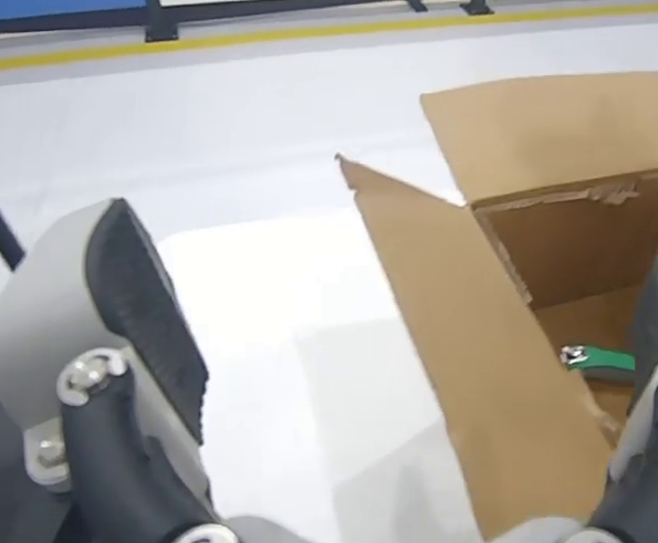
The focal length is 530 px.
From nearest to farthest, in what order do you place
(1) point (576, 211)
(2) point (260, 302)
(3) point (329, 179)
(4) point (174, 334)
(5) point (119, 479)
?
(5) point (119, 479)
(4) point (174, 334)
(1) point (576, 211)
(2) point (260, 302)
(3) point (329, 179)

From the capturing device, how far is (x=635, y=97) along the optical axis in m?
0.438

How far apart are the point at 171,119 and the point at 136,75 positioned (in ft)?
1.191

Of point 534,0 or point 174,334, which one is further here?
point 534,0

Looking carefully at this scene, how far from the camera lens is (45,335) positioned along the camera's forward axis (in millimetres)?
87

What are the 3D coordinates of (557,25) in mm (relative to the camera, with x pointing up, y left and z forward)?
(1156, -1073, 2279)

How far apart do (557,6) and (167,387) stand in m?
2.924

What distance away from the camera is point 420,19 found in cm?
233.9

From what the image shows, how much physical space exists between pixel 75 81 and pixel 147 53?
0.305 meters

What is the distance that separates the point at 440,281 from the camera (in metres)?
0.254

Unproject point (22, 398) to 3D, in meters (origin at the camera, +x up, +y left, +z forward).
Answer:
(-0.019, 0.047, 0.088)

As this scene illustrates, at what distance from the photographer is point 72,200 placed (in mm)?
1596

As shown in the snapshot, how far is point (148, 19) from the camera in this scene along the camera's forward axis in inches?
87.47

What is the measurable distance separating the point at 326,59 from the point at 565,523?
2.241 m

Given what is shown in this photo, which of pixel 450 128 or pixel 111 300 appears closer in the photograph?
pixel 111 300

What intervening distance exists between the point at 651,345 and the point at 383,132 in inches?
69.35

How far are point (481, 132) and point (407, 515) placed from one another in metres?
0.300

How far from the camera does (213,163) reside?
169.9 centimetres

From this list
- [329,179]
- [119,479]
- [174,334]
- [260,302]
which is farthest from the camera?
[329,179]

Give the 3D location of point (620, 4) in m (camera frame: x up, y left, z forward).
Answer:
(1.368, -1.492, 2.422)

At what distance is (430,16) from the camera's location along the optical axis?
2.368m

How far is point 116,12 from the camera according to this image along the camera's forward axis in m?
2.185

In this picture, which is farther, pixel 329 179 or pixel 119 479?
pixel 329 179
